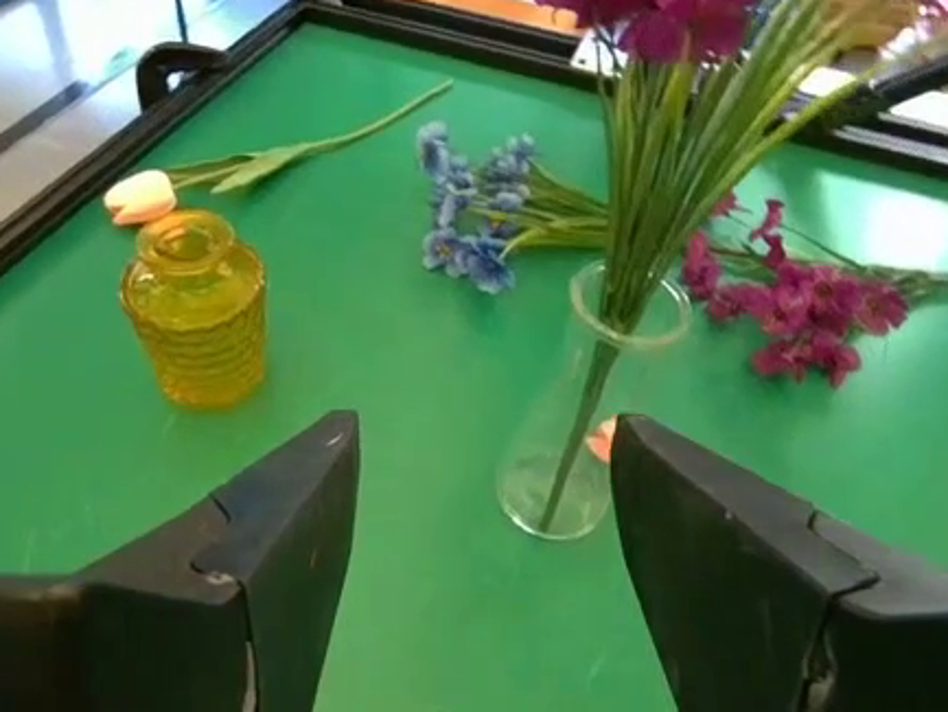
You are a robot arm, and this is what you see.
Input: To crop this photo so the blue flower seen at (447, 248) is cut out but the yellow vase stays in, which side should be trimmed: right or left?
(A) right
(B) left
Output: A
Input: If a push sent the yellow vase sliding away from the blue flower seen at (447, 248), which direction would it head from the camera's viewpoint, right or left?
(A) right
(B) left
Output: B
